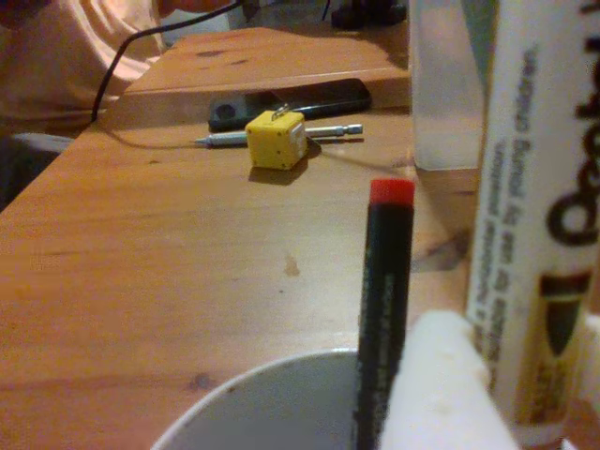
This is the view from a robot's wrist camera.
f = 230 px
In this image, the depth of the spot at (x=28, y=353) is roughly 13.9 cm.
